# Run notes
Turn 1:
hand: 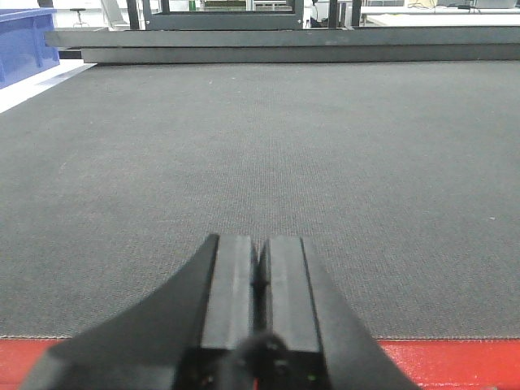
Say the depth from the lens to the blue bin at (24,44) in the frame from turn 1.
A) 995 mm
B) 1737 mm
A
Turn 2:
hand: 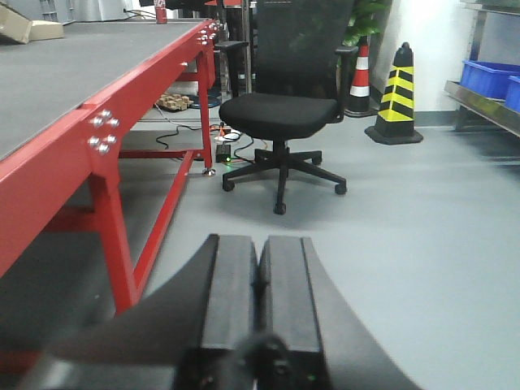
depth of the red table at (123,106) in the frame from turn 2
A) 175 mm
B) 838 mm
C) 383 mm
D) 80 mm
B
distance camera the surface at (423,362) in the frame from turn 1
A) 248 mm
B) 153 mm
A
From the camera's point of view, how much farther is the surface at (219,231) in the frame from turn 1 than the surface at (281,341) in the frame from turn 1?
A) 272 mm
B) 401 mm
A
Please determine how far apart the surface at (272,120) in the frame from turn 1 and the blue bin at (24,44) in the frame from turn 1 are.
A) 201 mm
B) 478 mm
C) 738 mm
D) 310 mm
C
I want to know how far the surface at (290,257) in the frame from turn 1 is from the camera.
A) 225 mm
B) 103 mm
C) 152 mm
B
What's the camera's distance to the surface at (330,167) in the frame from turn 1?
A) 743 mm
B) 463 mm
B
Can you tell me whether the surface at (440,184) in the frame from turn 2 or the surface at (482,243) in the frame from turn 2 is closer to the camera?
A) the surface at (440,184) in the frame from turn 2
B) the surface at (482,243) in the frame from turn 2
B
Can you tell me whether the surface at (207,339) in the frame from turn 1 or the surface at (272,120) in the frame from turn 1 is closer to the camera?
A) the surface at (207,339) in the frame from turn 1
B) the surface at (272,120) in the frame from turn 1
A
